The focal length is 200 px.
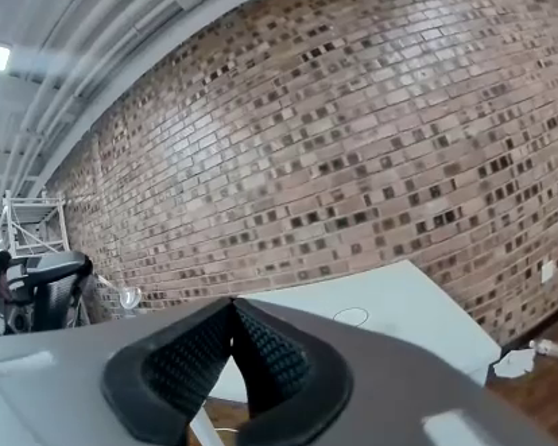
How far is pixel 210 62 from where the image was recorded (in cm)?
92.1

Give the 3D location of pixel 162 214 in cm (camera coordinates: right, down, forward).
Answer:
(-69.8, -4.0, 109.6)

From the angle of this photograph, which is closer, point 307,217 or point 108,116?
point 307,217

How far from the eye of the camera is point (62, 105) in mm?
973

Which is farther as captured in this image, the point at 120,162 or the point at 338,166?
the point at 120,162

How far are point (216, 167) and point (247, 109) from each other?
0.336 metres

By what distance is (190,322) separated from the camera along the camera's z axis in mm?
77

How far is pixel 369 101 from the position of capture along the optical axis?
0.790 metres

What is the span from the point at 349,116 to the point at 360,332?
93.2cm

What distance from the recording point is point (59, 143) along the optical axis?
55.25 inches

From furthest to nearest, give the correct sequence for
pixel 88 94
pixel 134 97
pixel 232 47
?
pixel 88 94 > pixel 134 97 > pixel 232 47

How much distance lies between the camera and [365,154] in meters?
0.825

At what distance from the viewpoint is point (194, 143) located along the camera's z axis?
3.267 ft

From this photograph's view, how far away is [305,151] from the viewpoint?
88.0 centimetres

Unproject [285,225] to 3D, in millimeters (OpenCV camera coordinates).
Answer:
(28, 13, 938)

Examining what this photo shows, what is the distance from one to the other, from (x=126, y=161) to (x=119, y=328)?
155.0cm

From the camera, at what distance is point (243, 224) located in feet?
3.223

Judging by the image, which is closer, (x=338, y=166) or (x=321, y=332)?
(x=321, y=332)

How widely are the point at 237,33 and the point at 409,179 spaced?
116.9 cm

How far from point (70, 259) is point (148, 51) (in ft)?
5.613

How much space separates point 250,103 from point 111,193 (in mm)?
1239

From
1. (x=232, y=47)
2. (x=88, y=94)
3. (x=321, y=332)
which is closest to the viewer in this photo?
(x=321, y=332)

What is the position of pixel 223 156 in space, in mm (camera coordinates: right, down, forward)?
(-277, -336, 969)
